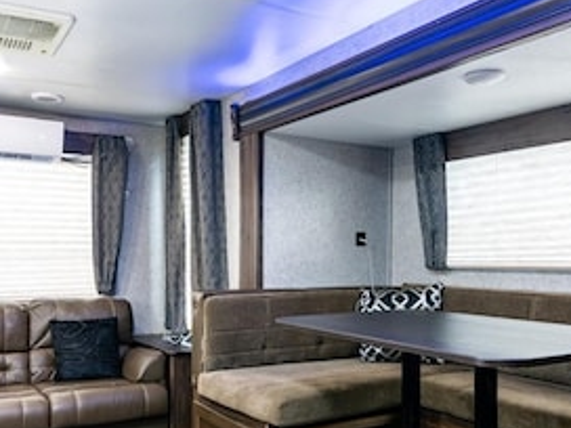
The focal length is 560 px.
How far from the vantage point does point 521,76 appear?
8.91 feet

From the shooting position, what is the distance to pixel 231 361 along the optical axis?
117 inches

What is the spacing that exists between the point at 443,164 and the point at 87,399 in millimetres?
2642

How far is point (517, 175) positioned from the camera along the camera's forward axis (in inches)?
138

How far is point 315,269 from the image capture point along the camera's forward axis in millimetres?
3786

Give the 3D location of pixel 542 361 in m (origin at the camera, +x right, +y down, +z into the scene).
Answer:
(0.68, 0.42, 1.64)

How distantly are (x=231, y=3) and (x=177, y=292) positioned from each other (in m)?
2.21

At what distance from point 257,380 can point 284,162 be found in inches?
59.9

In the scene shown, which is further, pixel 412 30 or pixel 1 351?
pixel 1 351

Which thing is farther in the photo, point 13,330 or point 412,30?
point 13,330

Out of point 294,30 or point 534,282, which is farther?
point 534,282

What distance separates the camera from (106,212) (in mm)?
4031

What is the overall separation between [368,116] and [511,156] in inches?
35.3

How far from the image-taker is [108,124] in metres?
4.24

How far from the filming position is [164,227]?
424cm

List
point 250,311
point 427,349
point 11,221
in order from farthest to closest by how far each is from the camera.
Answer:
point 11,221
point 250,311
point 427,349

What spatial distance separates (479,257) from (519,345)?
71.5 inches

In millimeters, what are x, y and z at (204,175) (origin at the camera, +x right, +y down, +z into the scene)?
(-560, -244, 3714)

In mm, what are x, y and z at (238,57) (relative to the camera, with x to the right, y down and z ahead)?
(-283, -826, 3112)

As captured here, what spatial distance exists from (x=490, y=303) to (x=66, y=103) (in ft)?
9.73

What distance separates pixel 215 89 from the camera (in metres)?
3.64

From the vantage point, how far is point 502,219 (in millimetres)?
3551

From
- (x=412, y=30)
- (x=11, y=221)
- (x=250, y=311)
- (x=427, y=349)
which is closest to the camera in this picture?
(x=427, y=349)
